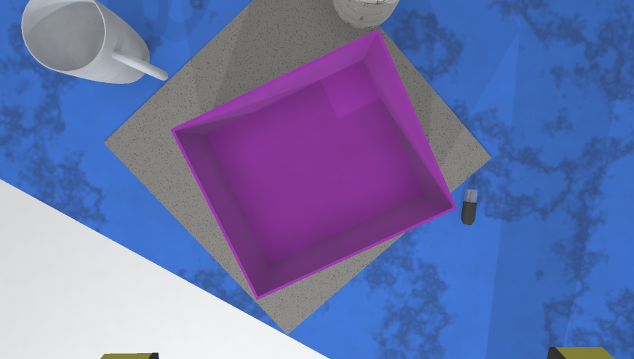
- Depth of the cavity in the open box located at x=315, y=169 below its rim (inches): 3.7 inches
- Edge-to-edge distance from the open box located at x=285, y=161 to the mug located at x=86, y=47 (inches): 2.3 inches
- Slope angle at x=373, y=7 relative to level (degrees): 90°
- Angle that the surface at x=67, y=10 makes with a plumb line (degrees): 2°
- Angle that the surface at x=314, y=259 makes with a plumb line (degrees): 0°
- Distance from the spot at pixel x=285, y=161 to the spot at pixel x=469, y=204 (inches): 8.7 inches
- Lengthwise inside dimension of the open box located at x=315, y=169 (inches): 8.0 inches
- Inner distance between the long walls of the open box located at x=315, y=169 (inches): 6.8 inches
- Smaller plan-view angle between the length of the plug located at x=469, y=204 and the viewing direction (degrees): 8°
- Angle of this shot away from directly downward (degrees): 6°
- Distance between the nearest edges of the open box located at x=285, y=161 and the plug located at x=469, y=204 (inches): 1.8 inches
